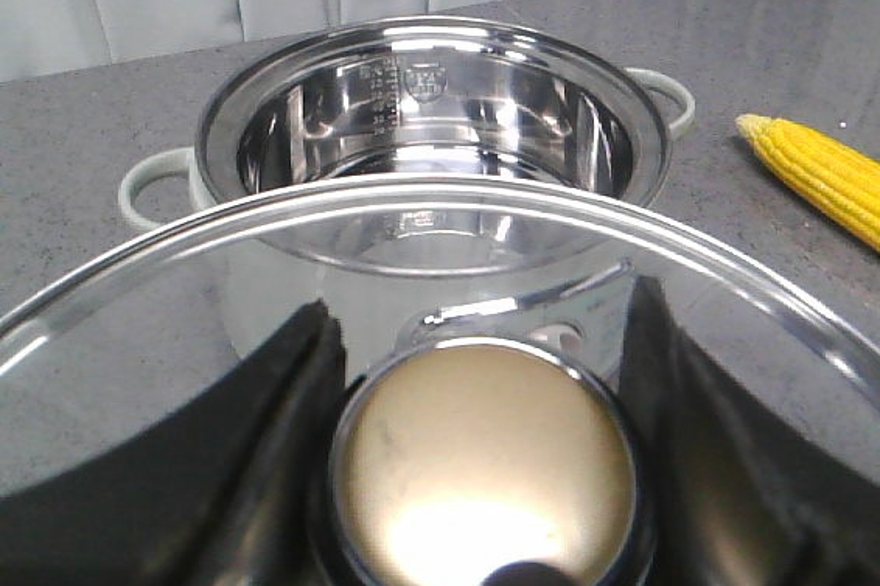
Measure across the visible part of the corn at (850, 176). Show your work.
Real span ~ 4.9 cm
Edge pixels: (827, 214), (864, 155)
Apparent span = sqrt((864 - 827)**2 + (214 - 155)**2) = 70 px
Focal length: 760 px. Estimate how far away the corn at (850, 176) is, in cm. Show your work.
Depth = focal length * real span / apparent span = 760 * 4.9 / 70 = 53.2 cm
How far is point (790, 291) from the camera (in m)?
0.175
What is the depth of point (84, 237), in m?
0.505
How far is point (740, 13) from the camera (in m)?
0.843
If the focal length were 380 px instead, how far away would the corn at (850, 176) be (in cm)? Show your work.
Depth = focal length * real span / apparent span = 380 * 4.9 / 70 = 26.6 cm
